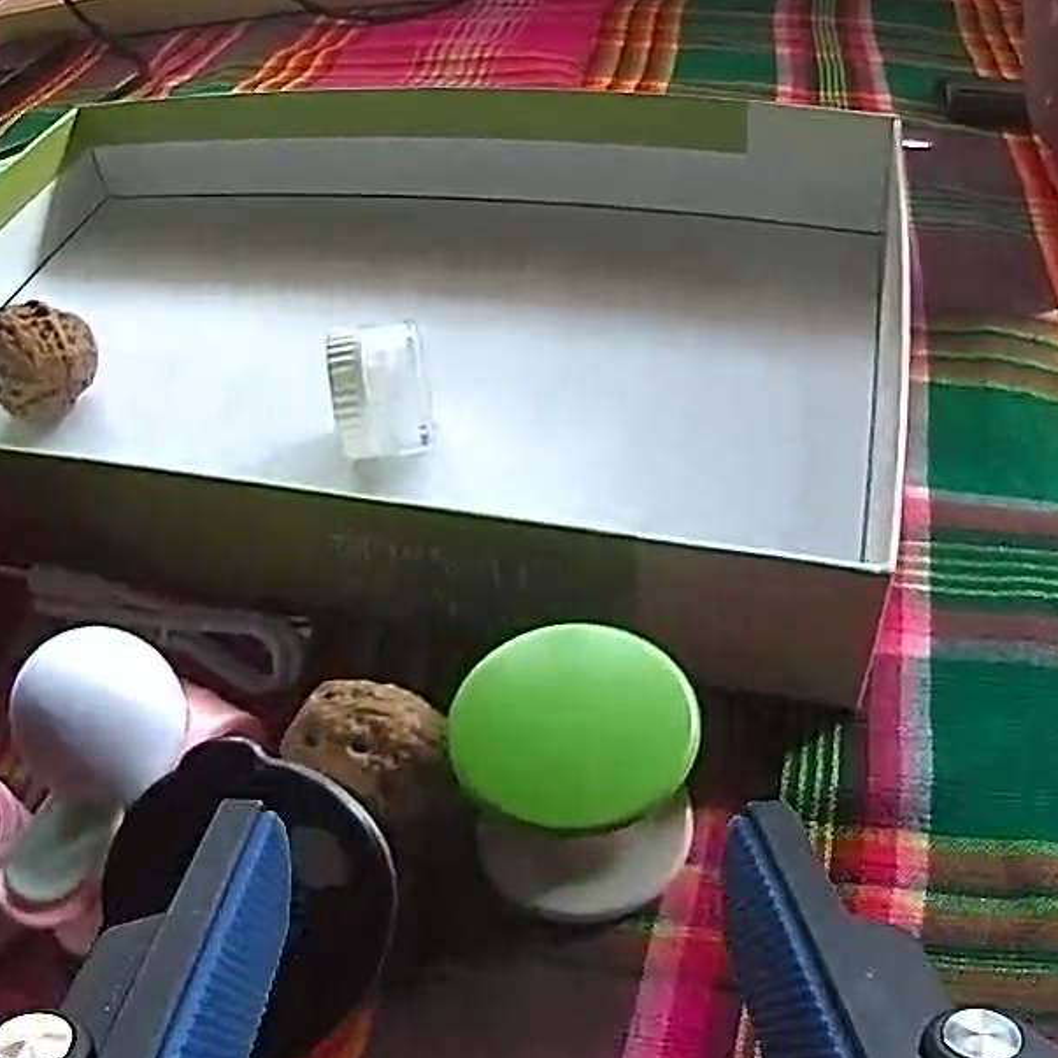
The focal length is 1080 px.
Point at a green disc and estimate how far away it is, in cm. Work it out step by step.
Pixel: (574, 730)
Edge pixels: (448, 727), (697, 727)
Size in pixels = 697 − 448 = 249 px
Actual size ≈ 3.3 cm
Distance = focal length × actual size ÷ size in pixels = 1080 × 3.3 ÷ 249 = 14.3 cm
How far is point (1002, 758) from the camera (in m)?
0.16
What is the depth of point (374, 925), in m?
0.14
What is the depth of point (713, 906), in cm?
15.2
